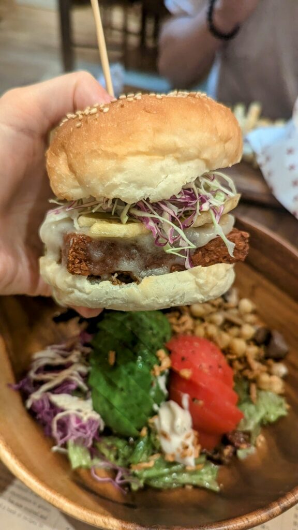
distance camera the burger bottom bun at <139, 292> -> About 26.8 cm.
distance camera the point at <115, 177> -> About 25.1 cm.
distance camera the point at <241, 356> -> About 38.2 cm.
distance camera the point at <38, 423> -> About 33.1 cm.
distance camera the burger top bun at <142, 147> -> About 24.7 cm.
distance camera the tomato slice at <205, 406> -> About 33.4 cm.
